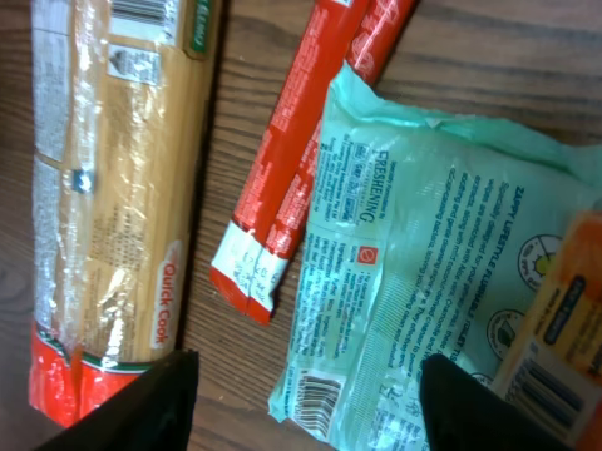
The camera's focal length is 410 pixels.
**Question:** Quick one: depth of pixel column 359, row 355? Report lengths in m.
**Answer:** Around 0.122 metres

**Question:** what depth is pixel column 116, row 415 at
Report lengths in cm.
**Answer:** Around 6.4 centimetres

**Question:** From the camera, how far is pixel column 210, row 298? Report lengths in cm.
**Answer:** Around 18.3 centimetres

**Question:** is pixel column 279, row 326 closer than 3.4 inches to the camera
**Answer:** No

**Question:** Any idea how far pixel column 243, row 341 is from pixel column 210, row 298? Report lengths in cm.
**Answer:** Around 2.4 centimetres

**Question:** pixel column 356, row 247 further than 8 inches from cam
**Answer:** No

